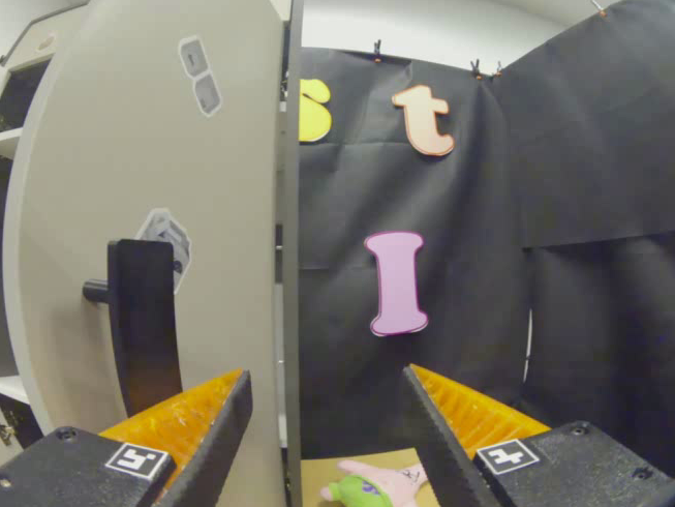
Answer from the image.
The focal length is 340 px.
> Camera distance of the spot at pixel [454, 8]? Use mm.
981 millimeters.
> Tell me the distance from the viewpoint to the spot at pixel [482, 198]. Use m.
0.905 meters.
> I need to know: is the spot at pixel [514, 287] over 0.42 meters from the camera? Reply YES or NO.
YES.
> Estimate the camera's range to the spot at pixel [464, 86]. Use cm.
95.3 centimeters.
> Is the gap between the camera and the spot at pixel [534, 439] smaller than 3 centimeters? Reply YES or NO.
NO.
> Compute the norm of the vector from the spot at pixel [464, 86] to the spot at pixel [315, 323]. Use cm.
99.9 centimeters.
